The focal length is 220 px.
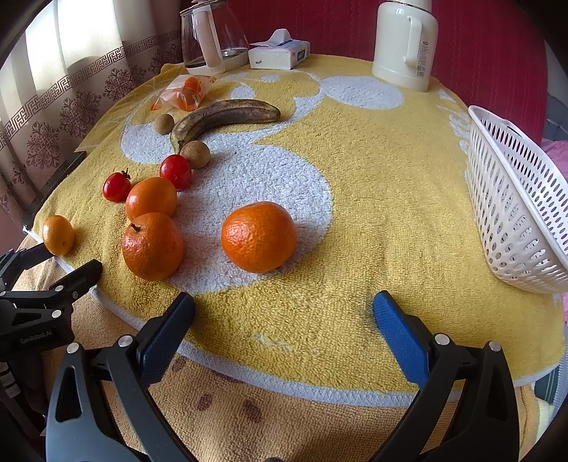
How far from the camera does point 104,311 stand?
4.17 inches

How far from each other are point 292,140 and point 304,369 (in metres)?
0.183

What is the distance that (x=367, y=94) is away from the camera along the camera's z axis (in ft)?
0.823

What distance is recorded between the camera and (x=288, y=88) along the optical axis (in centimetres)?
26.5

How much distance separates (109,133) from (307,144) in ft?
1.191

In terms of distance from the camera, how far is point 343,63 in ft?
1.171

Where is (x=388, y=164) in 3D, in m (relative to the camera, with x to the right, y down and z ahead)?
(0.094, -0.060, 0.167)

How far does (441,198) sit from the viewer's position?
0.466ft

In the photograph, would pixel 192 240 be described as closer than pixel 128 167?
Yes

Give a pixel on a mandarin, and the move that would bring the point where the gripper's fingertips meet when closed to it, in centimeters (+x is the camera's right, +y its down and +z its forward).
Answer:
(258,236), offset (-1.1, -3.5, -3.1)

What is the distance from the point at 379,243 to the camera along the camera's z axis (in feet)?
0.414

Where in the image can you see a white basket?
(514, 202)

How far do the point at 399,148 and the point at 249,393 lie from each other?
0.751ft

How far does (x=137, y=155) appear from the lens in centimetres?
20.8

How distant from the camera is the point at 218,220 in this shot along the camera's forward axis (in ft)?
0.477

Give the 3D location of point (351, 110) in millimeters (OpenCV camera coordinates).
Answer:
(85, -147, 223)

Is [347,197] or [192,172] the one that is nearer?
[347,197]

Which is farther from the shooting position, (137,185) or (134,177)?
(134,177)

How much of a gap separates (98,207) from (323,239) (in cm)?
21.4
